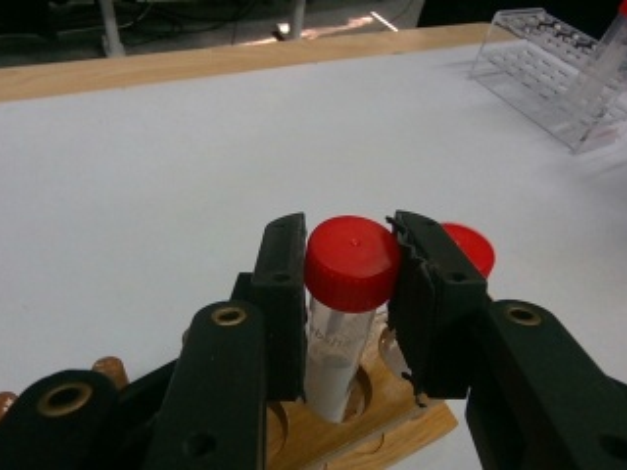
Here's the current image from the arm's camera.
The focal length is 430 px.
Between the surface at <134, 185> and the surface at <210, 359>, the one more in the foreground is the surface at <210, 359>.
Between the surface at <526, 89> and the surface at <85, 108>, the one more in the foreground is the surface at <85, 108>.
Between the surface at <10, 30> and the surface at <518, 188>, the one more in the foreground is the surface at <518, 188>.
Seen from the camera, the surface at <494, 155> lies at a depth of thirty-nine centimetres.
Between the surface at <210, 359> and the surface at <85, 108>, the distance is thirty-six centimetres.
